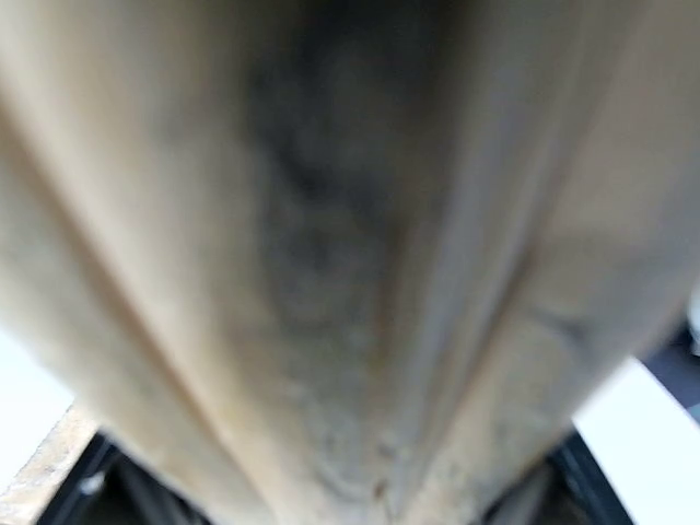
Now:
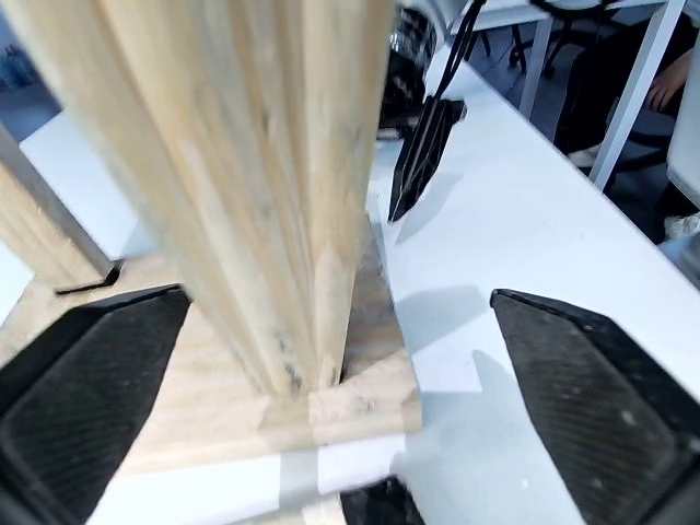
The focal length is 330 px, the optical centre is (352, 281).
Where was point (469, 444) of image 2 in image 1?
out of view
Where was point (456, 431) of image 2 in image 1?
out of view
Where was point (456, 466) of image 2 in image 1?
out of view
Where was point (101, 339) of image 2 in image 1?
on the gripper
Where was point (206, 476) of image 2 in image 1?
out of view
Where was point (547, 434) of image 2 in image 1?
on the gripper
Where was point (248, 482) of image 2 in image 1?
out of view
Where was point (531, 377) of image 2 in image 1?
on the gripper
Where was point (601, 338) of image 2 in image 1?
on the gripper
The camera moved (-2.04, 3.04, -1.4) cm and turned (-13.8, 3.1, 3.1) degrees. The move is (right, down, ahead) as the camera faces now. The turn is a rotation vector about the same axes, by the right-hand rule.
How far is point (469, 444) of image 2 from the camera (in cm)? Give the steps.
Same point in image 1: out of view, so can't triangulate
Estimated depth ≈ 14.0 cm
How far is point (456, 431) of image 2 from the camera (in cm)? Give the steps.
Same point in image 1: out of view, so can't triangulate
Estimated depth ≈ 14.5 cm
